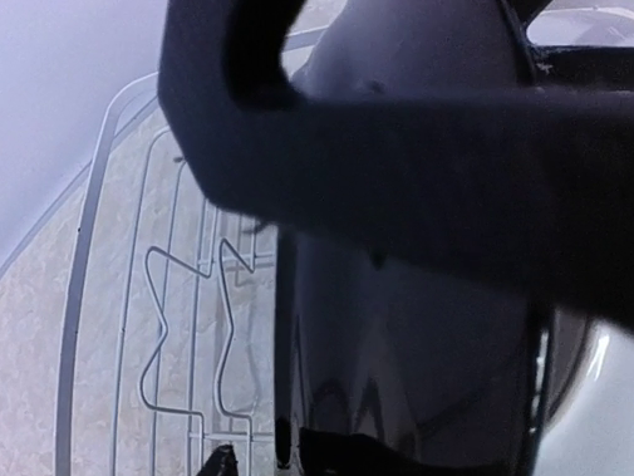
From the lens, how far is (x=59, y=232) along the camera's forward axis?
14.57 inches

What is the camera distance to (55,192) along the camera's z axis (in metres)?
0.41

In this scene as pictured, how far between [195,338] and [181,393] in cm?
3.9

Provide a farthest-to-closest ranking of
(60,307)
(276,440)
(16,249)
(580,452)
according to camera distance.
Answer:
(16,249)
(60,307)
(276,440)
(580,452)

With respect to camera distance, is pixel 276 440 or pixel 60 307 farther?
pixel 60 307

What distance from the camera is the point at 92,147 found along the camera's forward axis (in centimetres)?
41.2

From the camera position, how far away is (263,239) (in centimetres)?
30.2

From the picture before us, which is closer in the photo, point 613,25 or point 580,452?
point 580,452

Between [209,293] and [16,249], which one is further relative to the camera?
[16,249]

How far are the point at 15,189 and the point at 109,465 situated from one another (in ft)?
0.93

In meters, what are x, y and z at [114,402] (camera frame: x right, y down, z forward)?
(-0.146, 0.119, 0.283)

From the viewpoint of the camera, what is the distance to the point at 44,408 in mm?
302

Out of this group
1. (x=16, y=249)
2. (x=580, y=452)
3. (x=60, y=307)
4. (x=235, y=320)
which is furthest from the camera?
(x=16, y=249)

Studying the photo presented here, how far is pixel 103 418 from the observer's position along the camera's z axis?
284mm

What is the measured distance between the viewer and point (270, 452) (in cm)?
24.5

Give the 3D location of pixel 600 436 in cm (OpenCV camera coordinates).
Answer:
(15.8, 10.9, 19.4)

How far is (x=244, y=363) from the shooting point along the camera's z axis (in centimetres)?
27.2

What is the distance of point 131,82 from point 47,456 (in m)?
0.35

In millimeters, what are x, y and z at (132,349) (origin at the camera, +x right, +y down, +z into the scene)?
(-135, 82, 299)

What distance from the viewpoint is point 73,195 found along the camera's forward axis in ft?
1.26

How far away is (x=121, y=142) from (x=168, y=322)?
0.20m

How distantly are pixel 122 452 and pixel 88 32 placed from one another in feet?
1.14

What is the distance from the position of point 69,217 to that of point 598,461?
17.84 inches
